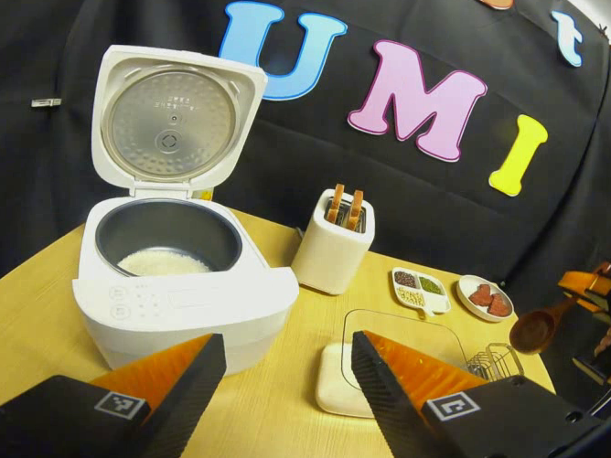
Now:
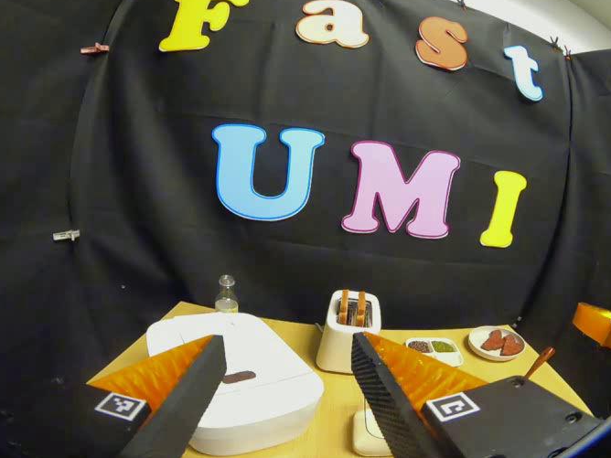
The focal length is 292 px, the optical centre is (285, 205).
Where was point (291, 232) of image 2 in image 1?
[290, 118]
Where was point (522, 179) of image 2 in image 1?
[544, 132]
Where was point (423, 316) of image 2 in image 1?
[416, 248]
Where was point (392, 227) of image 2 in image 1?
[402, 135]
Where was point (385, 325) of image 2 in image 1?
[376, 245]
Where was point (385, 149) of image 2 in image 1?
[410, 54]
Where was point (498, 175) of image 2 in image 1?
[522, 119]
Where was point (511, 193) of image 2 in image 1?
[530, 142]
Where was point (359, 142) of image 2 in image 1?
[383, 40]
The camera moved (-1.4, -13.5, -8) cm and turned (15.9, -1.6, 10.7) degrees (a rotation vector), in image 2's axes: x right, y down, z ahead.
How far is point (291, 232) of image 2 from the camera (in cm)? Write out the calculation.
Match in image 1: (290, 118)
Lens distortion: too large to triangulate
Depth by eye: about 86.3 cm
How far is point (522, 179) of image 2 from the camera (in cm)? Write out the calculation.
Match in image 1: (544, 132)
Lens distortion: too large to triangulate
Depth by eye: about 73.8 cm
